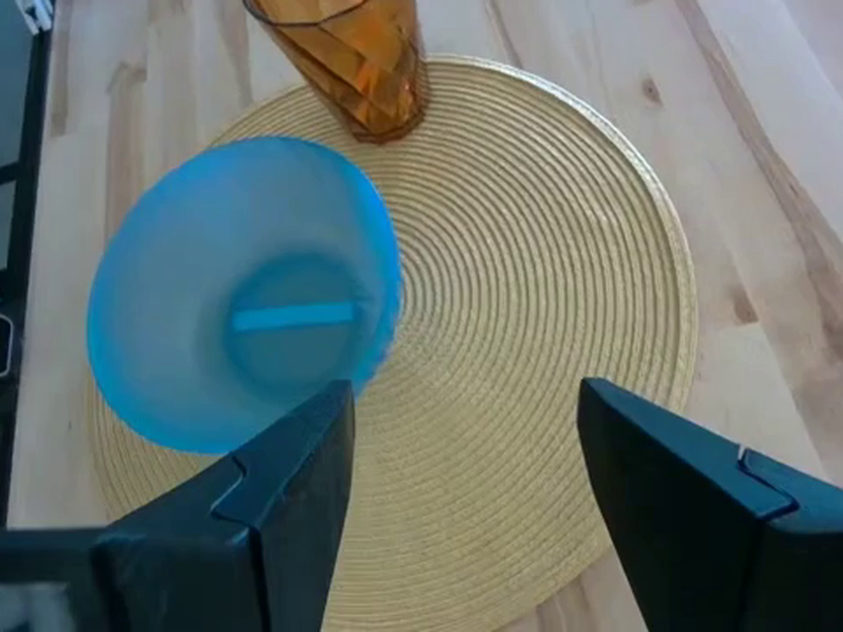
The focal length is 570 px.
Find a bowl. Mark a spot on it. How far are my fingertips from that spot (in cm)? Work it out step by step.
Where the fingertips would meet: pixel (481, 409), depth ≈ 10.9 cm
Bowl: pixel (244, 299), depth ≈ 35.6 cm
Ahead = object depth - fingertip depth = 35.6 - 10.9 = 24.7 cm
Right of the fingertips ≈ -12.3 cm
Down from the fingertips ≈ -2.6 cm
Straight-line distance = √(ahead² + right² + down²) = √(24.7² + (-12.3)² + (-2.6)²) = 27.7 cm
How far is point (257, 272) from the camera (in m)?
0.359
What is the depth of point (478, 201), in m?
0.345
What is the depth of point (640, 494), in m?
0.084
